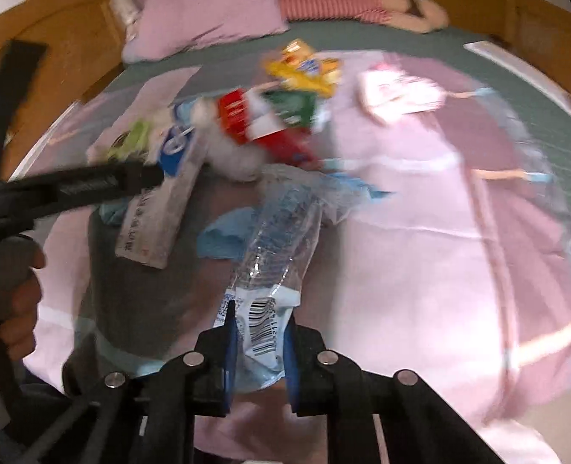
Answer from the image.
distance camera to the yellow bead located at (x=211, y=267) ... not found
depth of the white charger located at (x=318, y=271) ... not in this picture
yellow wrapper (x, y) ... (x=302, y=67)
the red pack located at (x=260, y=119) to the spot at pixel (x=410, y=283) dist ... 6.7 inches
